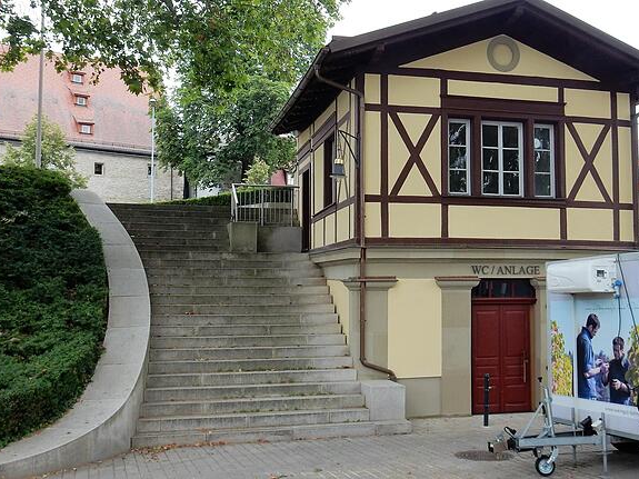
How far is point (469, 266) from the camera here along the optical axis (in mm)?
12207

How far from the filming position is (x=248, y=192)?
63.2ft

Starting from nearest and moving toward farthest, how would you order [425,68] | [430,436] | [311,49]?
1. [430,436]
2. [425,68]
3. [311,49]

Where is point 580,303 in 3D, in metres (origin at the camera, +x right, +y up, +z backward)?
(3.38, -0.84, -8.61)

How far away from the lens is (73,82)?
57865 millimetres

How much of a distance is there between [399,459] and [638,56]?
881 centimetres

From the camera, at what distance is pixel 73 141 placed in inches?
2156

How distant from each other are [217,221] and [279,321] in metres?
6.32

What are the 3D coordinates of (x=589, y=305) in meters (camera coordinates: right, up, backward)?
(3.42, -0.83, -8.42)

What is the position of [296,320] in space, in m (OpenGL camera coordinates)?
(-0.44, -1.54, -12.91)

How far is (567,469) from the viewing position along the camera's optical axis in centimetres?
813

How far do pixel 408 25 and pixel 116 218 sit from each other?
8.25 metres

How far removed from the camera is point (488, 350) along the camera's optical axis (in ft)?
40.5

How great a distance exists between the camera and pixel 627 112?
13164mm

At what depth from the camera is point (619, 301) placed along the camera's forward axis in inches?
312

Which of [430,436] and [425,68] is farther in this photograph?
[425,68]

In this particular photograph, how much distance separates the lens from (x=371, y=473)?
8.01 m

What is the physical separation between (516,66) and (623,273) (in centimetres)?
606

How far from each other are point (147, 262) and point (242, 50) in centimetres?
504

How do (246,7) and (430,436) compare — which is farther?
(246,7)

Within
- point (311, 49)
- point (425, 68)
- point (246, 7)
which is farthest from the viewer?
point (311, 49)

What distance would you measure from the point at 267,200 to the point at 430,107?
24.4 feet

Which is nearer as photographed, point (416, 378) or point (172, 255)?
point (416, 378)
